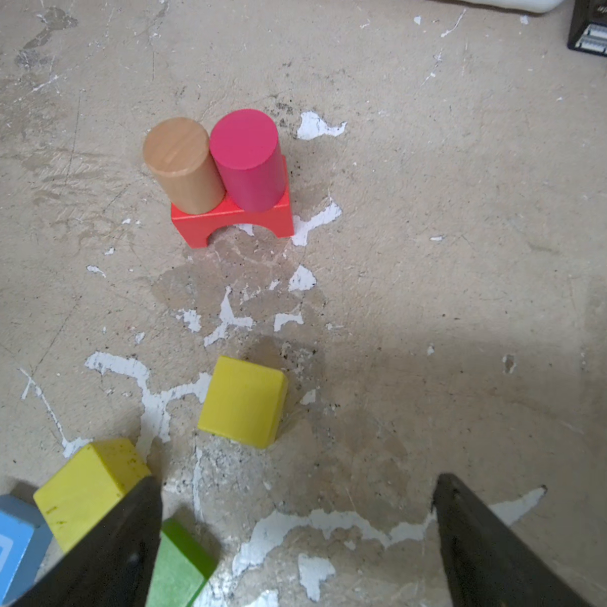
### Before I do anything, I need to know how wide the pink cylinder is. Answer in cm.
2.8

### Which sits further from the lens, the yellow block near <86, 487> or the red block near <194, 226>?
red block

### distance the red block near <194, 226> and the yellow block near <86, 487>
Answer in cm.
11.8

